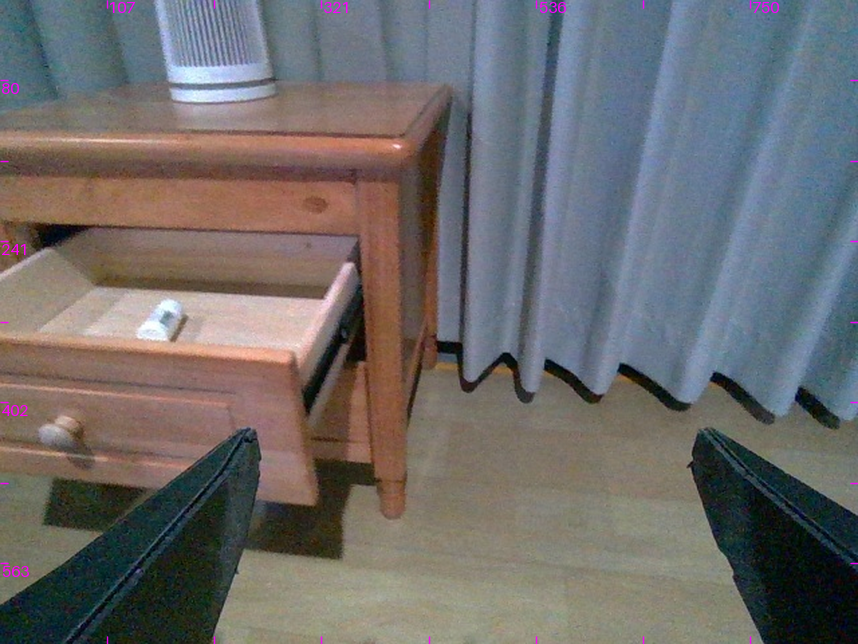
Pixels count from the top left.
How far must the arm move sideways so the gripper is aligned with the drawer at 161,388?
Close to 19.9 centimetres left.
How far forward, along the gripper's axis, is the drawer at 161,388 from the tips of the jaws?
22.8 centimetres from the fingertips.
